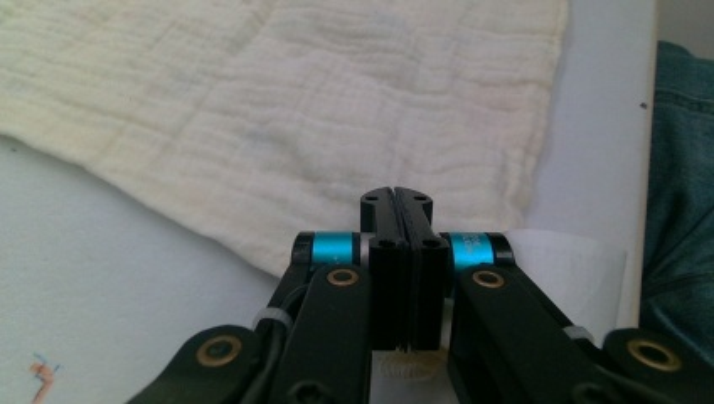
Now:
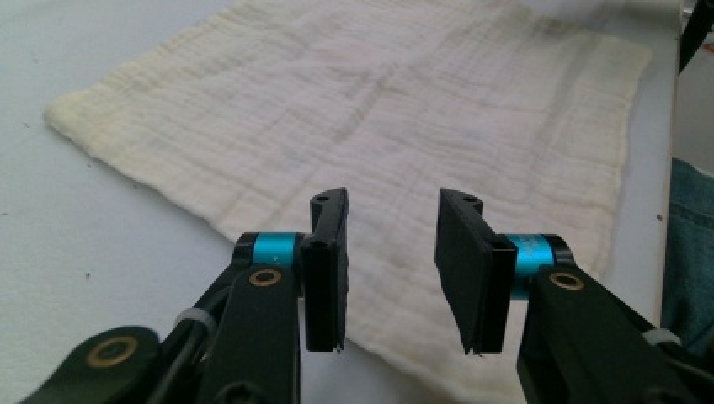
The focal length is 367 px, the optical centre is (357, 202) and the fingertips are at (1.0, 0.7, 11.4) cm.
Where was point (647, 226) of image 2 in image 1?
[626, 117]
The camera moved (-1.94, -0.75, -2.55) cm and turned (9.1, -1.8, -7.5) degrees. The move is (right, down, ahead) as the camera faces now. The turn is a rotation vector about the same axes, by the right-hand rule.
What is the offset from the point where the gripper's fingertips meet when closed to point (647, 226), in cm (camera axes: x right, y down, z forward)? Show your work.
Match in image 1: (626, 117)
Lens distortion: small
Corrected for the turn = (626, 117) rotated by (-9.1, 1.8, 7.5) degrees = (645, 212)
Disparity in y = 212 - 226 = -14 px
Pixels from centre = 212 - 202 = 10 px
Depth = (focal length × move down - pixels from centre × move ahead) / disparity = (367 × (-0.75) - 10 × (-2.55)) / (-14) = (-275.25 - (-25.5)) / (-14) = -249.75 / (-14) = 17.8 cm
Right of the camera ≈ 14.2 cm
Down from the camera ≈ 1.2 cm
Offset = (right, down, depth) - fingertips = (14.2, 1.2, 17.8) - (1.0, 0.7, 11.4) = (13.2, 0.5, 6.4) cm
Between the fingers? no
